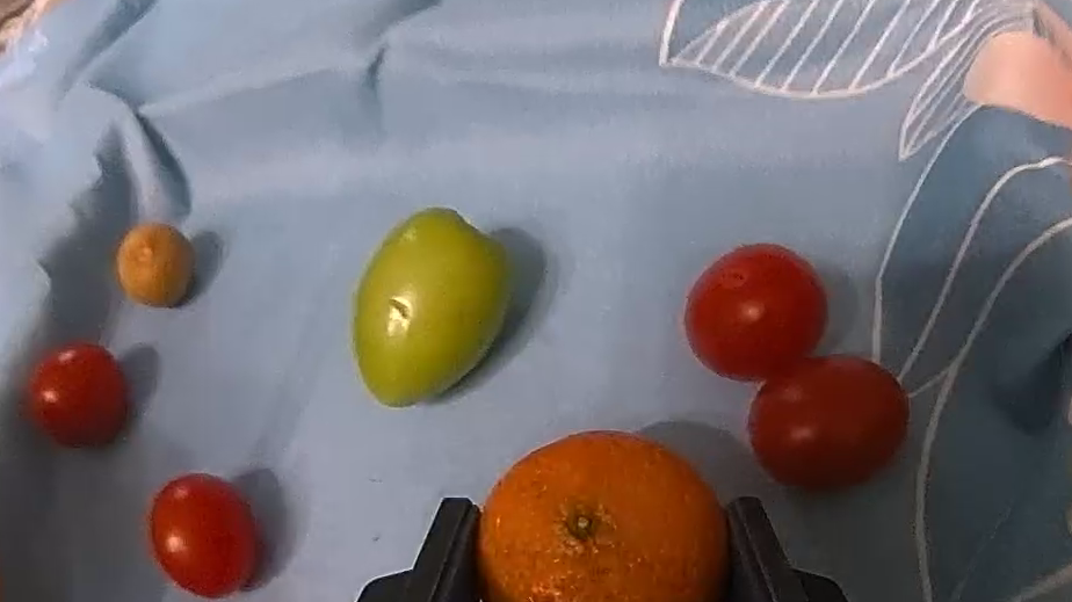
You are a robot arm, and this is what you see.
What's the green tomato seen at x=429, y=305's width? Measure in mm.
Approx. 33 mm

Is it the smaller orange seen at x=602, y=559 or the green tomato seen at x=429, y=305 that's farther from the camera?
The green tomato

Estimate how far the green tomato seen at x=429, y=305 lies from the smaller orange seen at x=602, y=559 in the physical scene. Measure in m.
Approx. 0.071 m

